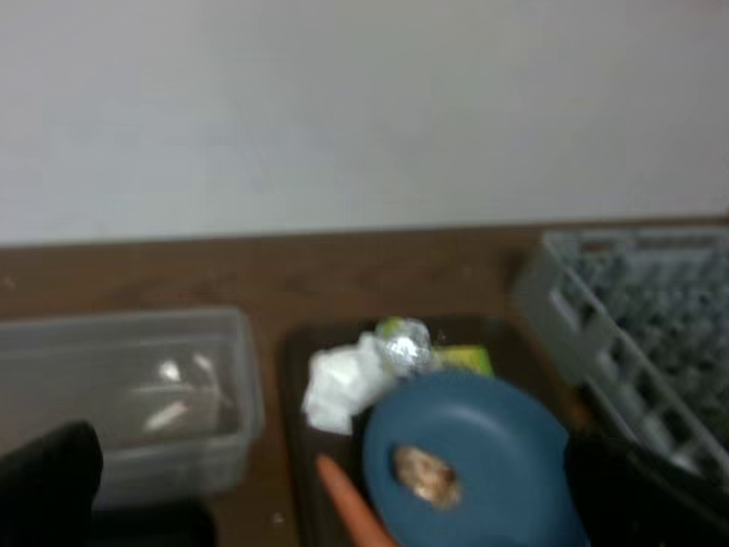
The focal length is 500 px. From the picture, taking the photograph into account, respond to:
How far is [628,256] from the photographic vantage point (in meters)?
0.697

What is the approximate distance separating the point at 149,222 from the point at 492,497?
498mm

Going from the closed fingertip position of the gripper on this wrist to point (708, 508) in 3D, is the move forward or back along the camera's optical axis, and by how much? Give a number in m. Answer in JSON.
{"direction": "back", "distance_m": 0.030}

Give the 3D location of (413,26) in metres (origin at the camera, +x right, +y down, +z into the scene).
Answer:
(0.054, -0.272, 0.547)

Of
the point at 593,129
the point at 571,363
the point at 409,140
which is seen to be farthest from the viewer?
the point at 593,129

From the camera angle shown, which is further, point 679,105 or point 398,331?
point 679,105

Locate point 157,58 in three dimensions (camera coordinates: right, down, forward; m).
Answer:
(-0.210, -0.217, 0.485)

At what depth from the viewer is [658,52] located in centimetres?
67.5

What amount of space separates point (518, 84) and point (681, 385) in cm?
41.5

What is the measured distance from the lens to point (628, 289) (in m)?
0.704

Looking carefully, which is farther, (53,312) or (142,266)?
(142,266)

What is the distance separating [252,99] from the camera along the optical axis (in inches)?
21.45

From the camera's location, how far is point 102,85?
0.486 meters

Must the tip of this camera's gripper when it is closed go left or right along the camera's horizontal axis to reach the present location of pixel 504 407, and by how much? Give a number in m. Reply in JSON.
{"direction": "right", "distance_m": 0.144}

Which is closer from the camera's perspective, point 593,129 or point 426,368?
point 426,368

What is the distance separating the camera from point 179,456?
343 mm

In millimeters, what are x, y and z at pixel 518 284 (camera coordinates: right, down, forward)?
(201, 15, 660)

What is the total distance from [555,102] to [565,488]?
1.598ft

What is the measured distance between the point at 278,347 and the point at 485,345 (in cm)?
24.6

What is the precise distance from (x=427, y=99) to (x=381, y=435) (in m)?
0.402

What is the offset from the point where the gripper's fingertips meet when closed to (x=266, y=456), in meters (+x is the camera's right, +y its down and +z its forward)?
(-0.084, 0.133, 0.351)

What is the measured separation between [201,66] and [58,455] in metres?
0.507

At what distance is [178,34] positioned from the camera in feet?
1.563

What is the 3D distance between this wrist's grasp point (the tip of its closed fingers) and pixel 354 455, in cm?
38.9

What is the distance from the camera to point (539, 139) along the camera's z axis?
0.714 m

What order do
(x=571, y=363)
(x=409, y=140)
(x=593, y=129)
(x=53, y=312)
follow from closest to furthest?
(x=53, y=312), (x=571, y=363), (x=409, y=140), (x=593, y=129)

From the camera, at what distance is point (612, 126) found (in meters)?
0.742
